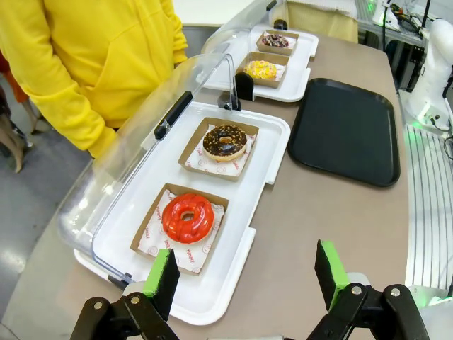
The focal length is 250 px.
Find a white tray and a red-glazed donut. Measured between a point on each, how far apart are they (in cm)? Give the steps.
White tray: at (202, 295), depth ~ 38.1 cm
Red-glazed donut: at (185, 231), depth ~ 41.3 cm
Offset in the image plane ~ 10.4 cm
Depth offset = 41.3 - 38.1 = 3.2 cm
Straight-line distance = sqrt(offset in the image plane**2 + depth offset**2) = sqrt(10.4**2 + 3.2**2) = 10.9 cm
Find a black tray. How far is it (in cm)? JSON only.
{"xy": [343, 134], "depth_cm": 56.3}
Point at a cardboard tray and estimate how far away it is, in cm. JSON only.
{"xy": [250, 130], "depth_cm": 55.8}
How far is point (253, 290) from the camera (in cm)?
38.5
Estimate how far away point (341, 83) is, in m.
0.668
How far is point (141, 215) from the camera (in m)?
0.474
